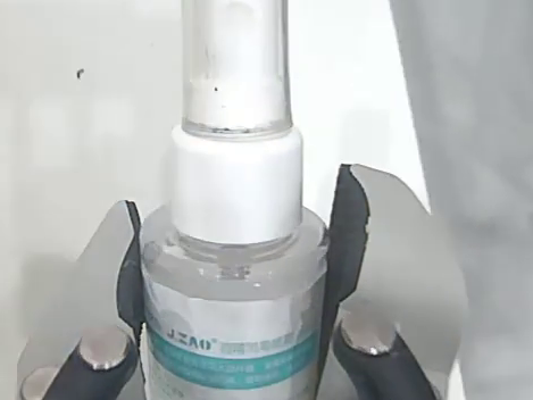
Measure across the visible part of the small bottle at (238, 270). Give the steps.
Real size ~ 3.5 cm
Edges: (143, 270), (324, 270)
Size in pixels = 324 - 143 = 181 px
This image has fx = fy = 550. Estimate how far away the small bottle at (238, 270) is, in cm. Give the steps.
Depth = focal length * real size / size in pixels = 550 * 3.5 / 181 = 10.6 cm
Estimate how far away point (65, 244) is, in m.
0.231
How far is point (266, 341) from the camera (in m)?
0.101
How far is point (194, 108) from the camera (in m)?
0.097
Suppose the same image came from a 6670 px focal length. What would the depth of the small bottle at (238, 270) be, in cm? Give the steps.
Depth = focal length * real size / size in pixels = 6670 * 3.5 / 181 = 129.0 cm
